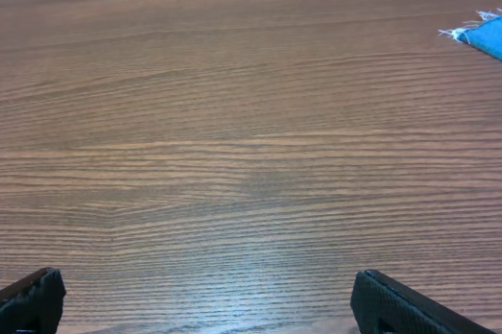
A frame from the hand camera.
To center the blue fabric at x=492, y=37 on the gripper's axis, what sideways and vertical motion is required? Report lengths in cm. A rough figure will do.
right by 32 centimeters, up by 6 centimeters

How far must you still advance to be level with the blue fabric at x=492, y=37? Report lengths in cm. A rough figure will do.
31 centimeters

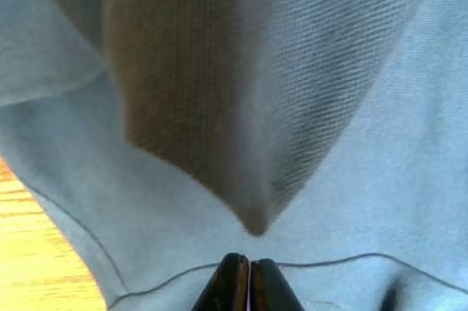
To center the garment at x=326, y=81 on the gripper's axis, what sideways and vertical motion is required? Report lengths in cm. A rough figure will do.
right by 2 centimeters, up by 3 centimeters

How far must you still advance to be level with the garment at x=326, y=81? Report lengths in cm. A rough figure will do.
4 centimeters

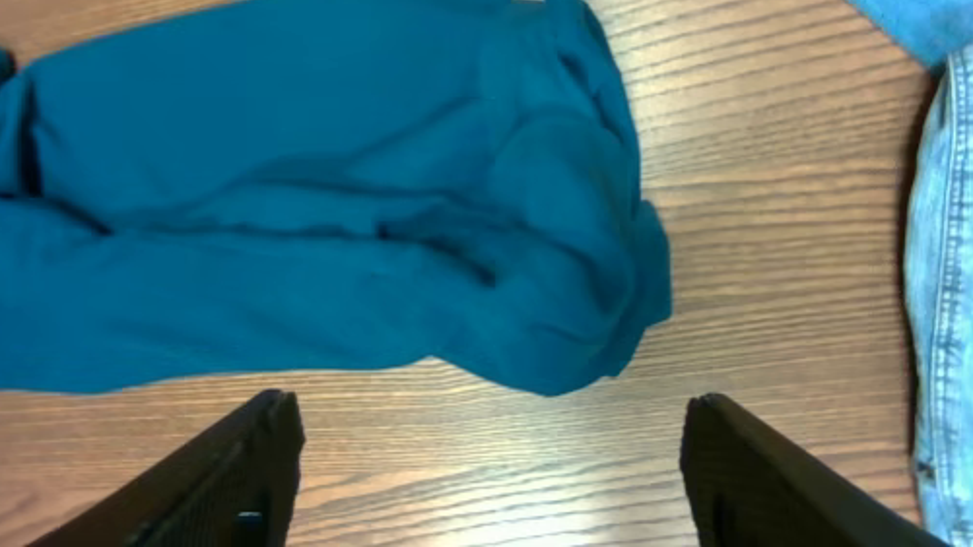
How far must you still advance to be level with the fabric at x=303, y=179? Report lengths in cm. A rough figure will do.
30 centimeters

